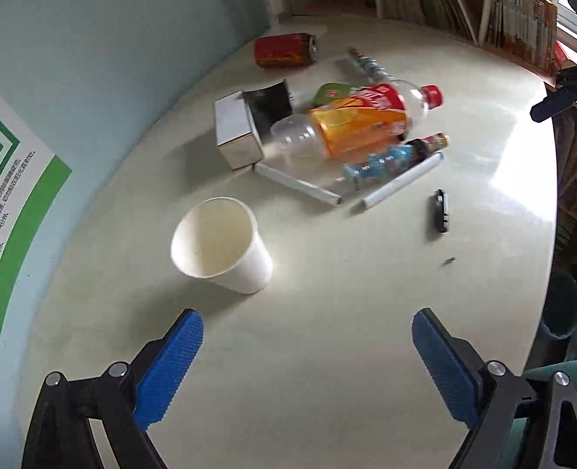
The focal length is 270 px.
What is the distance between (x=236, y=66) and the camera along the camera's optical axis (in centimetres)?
53.0

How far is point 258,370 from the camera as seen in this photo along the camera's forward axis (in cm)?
25.1

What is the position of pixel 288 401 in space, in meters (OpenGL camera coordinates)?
(-0.002, -0.165, -0.230)

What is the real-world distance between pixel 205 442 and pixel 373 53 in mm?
707

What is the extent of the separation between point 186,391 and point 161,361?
23.2cm

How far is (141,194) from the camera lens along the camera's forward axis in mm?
412

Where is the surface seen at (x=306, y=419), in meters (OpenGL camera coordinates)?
(0.015, -0.180, -0.218)

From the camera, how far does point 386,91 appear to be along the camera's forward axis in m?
0.28

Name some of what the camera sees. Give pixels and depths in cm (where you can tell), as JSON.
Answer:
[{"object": "open white box", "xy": [237, 131], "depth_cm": 32.9}, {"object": "small blue-labelled bottle", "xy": [393, 162], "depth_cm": 28.6}, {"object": "big orange-labelled bottle", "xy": [359, 123], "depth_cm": 28.0}, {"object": "white paper cup", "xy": [224, 244]}, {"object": "teal bin", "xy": [560, 306]}, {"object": "pale round table", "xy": [328, 383], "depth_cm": 23.0}]

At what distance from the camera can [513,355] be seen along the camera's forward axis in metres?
0.19

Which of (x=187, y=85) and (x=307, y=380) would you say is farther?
(x=187, y=85)

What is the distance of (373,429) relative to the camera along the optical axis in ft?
0.65

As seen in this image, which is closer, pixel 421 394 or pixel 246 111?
pixel 421 394

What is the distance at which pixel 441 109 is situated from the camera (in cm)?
34.4

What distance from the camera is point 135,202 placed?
40.6 centimetres

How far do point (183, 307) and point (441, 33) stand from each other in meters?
0.82

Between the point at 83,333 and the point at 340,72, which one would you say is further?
the point at 340,72

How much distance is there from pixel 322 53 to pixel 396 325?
542 mm
